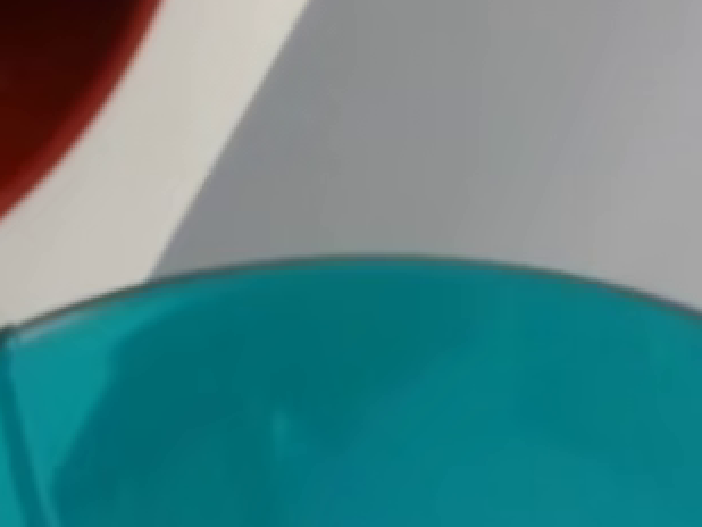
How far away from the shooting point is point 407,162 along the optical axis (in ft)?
1.405

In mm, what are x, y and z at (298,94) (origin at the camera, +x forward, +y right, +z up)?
(447, -17, 55)

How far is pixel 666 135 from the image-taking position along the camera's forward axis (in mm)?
398

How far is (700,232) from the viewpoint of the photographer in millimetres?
389

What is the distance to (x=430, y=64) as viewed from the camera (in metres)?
0.432

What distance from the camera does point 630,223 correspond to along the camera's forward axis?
0.398 m

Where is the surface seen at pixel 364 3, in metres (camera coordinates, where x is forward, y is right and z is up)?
(0.444, 0.004, 0.084)

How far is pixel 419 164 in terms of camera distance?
42.7cm

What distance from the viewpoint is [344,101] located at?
17.34 inches

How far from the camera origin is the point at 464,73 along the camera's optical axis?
16.81 inches

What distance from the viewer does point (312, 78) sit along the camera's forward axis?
1.462 ft

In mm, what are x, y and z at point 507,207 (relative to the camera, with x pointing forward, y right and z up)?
(415, 47, 17)
